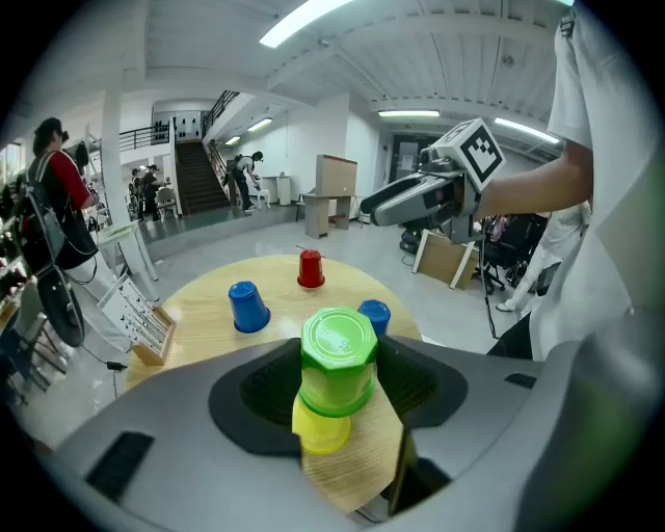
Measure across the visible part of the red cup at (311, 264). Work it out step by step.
Physical size ≈ 8.9 cm
Opposite edges: (311, 250), (311, 287)
Size in pixels = 287 - 250 = 37 px
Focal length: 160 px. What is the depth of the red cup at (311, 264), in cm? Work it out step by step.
Distance = focal length · physical size / size in pixels = 160 · 8.9 / 37 = 38.5 cm
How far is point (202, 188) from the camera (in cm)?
315.0
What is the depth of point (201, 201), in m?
3.160
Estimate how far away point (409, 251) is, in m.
2.365
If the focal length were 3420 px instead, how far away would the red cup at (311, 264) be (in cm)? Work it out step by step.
Distance = focal length · physical size / size in pixels = 3420 · 8.9 / 37 = 822.6 cm
